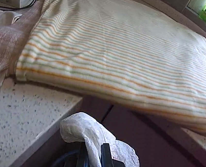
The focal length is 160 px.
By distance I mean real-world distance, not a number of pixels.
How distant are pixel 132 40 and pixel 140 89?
0.132 metres

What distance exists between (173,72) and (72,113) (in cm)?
19.2

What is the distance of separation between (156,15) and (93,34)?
340 mm

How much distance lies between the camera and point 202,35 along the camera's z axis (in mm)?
577

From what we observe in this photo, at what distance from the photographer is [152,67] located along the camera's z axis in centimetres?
25.7

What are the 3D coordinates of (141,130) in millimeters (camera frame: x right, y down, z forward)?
(81, 95, 311)

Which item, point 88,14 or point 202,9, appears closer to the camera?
point 88,14

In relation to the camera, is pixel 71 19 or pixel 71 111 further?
pixel 71 19

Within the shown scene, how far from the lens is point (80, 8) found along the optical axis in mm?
329

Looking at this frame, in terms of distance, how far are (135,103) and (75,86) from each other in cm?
7.7

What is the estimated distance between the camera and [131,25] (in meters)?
0.350

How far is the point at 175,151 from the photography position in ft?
0.896

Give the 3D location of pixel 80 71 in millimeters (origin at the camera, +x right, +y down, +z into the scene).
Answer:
(-27, -15, 188)

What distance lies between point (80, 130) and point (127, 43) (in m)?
0.220

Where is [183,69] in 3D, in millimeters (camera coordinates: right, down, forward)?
(160, -34, 287)

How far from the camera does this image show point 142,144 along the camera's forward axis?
33.1 centimetres

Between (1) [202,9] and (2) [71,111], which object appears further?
(1) [202,9]

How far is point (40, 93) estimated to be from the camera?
178 mm

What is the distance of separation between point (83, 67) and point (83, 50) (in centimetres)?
3.5

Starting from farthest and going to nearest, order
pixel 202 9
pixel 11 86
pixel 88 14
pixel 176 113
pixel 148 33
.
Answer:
pixel 202 9 → pixel 148 33 → pixel 88 14 → pixel 176 113 → pixel 11 86

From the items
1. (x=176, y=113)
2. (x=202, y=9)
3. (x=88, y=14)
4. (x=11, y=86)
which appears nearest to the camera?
(x=11, y=86)

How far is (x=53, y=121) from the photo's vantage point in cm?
16.2

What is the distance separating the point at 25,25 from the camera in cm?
24.5
